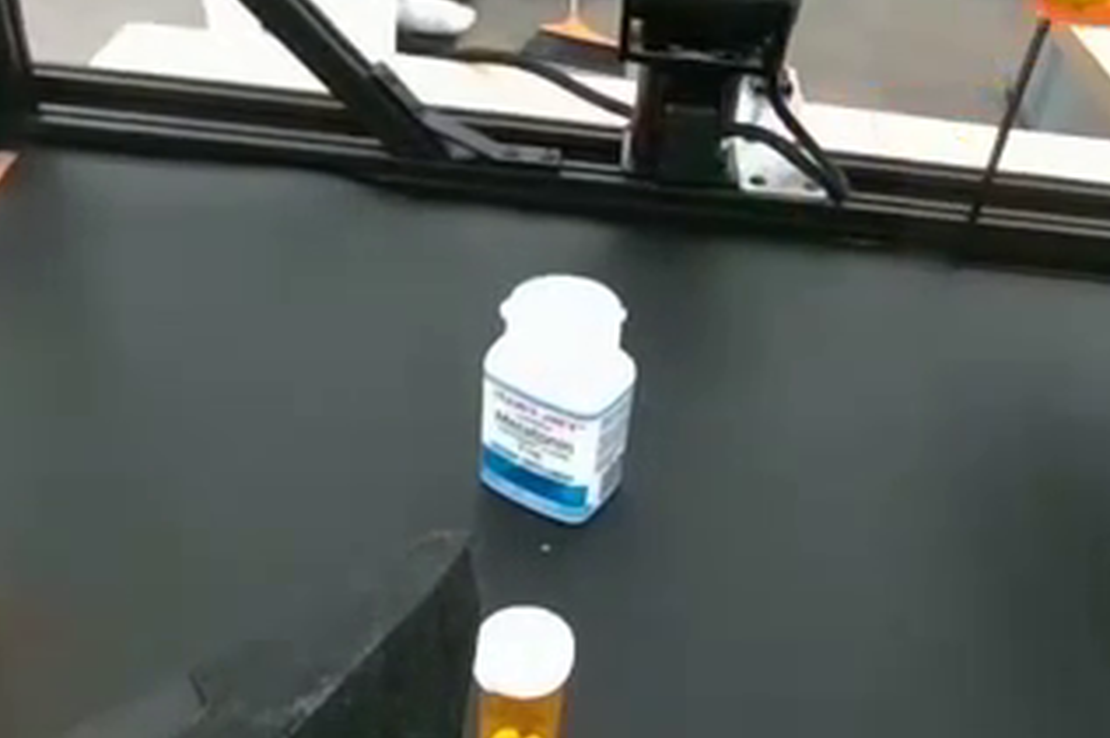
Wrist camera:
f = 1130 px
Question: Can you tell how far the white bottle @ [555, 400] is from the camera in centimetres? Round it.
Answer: Approx. 40 centimetres.

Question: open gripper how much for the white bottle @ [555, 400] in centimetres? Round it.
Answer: Approx. 5 centimetres.

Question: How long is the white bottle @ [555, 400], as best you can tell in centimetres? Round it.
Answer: Approx. 9 centimetres.

